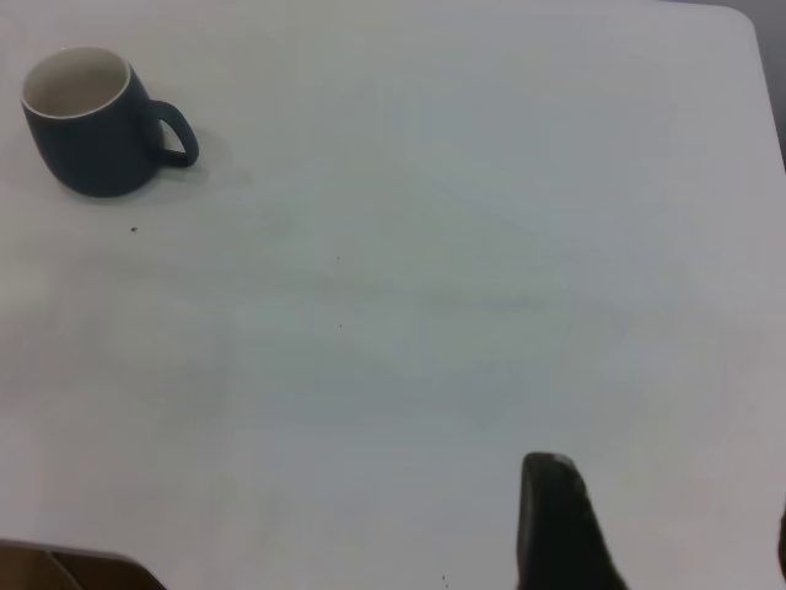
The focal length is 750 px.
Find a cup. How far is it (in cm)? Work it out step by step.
Pixel: (93, 119)
Endpoints: (37, 146), (149, 98)
Size in the image = √((149 − 37)² + (146 − 98)²) = 122 px
Real size ≈ 8.9 cm
Depth = focal length × real size ÷ size in the image = 750 × 8.9 ÷ 122 = 54.7 cm
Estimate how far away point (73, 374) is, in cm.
52.0
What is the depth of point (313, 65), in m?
0.690
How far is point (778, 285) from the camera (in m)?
0.555
